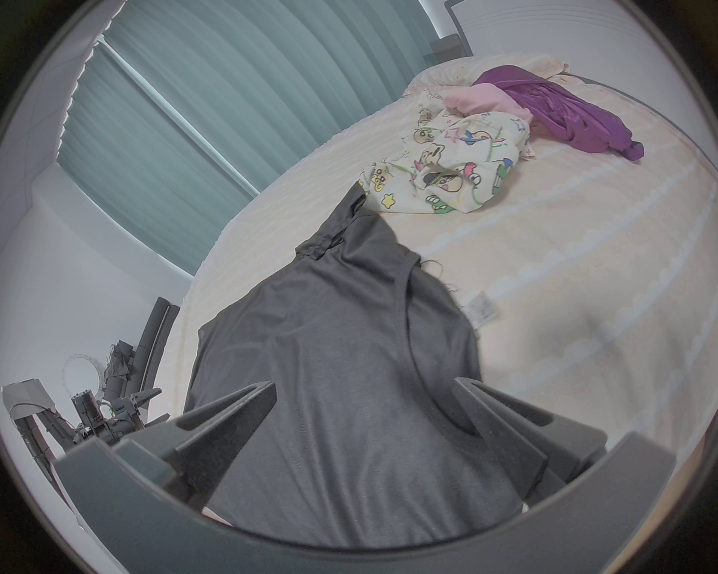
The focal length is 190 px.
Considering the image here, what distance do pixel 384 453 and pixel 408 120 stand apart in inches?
29.88

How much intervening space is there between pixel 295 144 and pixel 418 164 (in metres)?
1.390

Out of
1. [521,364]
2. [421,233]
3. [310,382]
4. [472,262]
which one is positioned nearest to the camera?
[521,364]

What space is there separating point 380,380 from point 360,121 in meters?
1.168

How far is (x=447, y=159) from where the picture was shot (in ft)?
0.611

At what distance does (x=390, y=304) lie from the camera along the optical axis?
183 millimetres

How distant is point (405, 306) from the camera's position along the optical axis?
17.5 centimetres

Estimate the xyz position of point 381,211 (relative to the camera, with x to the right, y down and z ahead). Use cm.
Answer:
(3.5, -11.4, 27.8)

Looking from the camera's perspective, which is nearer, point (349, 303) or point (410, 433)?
point (410, 433)

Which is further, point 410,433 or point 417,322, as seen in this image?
point 417,322

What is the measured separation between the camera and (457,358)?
0.132m

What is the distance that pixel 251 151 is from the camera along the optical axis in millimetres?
1157

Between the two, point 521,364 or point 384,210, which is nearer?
point 521,364

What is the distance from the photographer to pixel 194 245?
1675 millimetres

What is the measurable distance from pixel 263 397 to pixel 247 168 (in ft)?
5.716

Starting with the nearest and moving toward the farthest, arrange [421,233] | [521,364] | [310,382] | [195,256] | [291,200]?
[521,364]
[310,382]
[421,233]
[291,200]
[195,256]

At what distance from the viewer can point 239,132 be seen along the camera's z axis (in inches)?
40.23

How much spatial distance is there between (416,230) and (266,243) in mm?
426

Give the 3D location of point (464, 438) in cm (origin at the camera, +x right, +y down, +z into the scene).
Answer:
(7.2, 10.2, 10.1)

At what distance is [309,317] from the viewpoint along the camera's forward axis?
24.3 centimetres

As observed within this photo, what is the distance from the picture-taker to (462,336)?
13.8 cm

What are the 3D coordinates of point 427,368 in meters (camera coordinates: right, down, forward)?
(0.055, 0.065, 0.143)

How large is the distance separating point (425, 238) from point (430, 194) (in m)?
0.062
